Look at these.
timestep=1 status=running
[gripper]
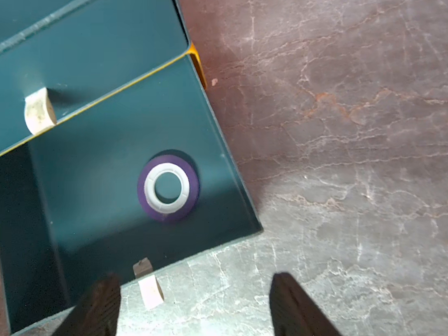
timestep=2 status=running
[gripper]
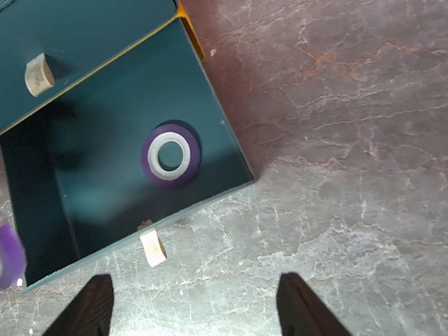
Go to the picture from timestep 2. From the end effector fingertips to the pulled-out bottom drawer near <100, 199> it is 19.3 centimeters.
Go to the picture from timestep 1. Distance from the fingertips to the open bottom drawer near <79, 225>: 19.4 centimeters.
